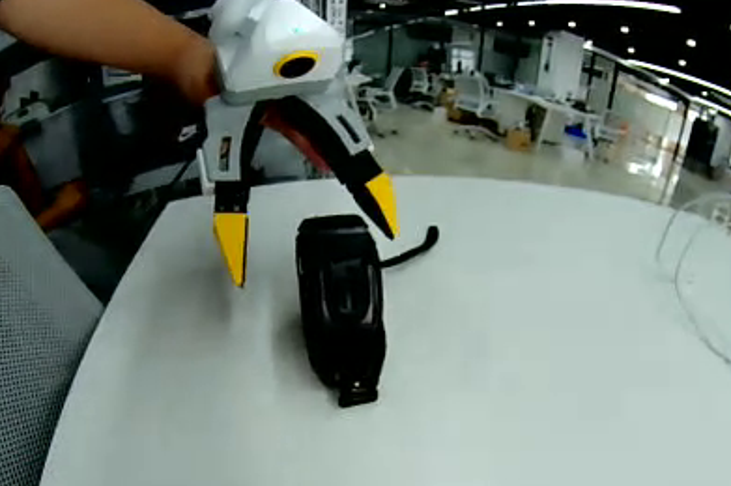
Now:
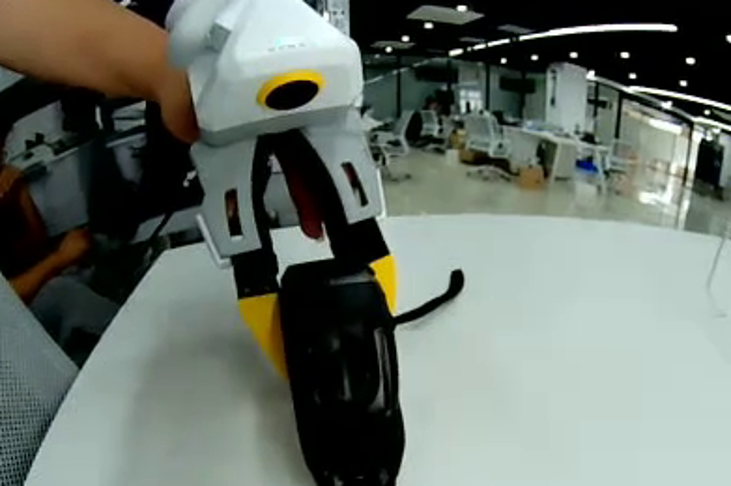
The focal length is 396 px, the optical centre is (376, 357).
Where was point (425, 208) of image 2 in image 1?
[409, 163]
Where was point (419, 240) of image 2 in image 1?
[401, 194]
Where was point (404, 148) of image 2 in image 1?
[392, 104]
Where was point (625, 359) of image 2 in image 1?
[573, 308]
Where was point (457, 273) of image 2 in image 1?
[433, 229]
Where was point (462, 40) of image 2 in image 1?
[459, 1]
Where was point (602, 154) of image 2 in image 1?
[593, 122]
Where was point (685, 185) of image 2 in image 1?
[675, 161]
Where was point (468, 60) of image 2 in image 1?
[463, 21]
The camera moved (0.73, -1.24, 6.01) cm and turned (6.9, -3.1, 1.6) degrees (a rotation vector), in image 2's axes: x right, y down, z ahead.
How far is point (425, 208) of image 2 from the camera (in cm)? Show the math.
In image 1: (409, 163)
Lens distortion: too large to triangulate
Estimated depth ~ 293.0 cm
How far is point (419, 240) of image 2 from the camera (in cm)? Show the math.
In image 1: (401, 194)
Lens distortion: too large to triangulate
Estimated depth ~ 44.2 cm
